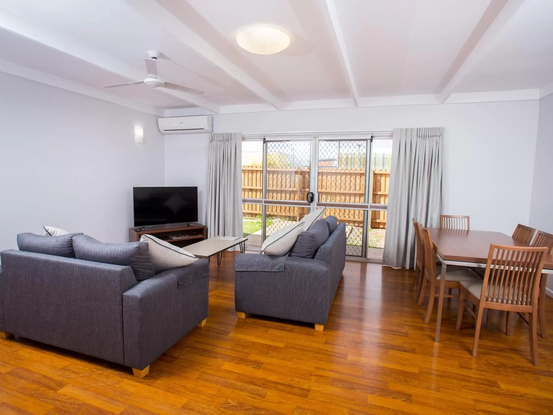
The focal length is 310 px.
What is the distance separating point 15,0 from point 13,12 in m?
0.26

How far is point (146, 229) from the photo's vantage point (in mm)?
4945

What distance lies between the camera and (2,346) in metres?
2.38

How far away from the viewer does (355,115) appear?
4811 mm

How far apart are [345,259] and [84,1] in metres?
3.83

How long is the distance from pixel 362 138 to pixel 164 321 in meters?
3.97

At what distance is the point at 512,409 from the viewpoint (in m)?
1.83

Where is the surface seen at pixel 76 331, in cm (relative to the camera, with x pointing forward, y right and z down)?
(214, -137, 85)

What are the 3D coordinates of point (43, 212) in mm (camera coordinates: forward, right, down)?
(3804, -2837, 64)

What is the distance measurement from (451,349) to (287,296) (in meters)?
1.38

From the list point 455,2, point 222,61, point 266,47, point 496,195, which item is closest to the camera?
point 455,2

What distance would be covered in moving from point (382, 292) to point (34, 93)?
4708mm

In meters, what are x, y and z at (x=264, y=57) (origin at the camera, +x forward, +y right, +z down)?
(3.22, -0.13, -1.55)

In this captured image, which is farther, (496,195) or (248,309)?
(496,195)

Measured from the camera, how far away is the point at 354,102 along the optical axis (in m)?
4.61

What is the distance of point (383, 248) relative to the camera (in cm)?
507

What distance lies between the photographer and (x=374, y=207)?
4.97 metres

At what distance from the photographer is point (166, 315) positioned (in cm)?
219

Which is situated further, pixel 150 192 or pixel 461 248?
pixel 150 192

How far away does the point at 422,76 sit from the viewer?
3.70 metres

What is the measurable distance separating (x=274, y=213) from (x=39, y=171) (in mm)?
3402

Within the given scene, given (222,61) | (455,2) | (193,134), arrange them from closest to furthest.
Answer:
(455,2)
(222,61)
(193,134)

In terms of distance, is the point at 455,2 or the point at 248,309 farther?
the point at 248,309
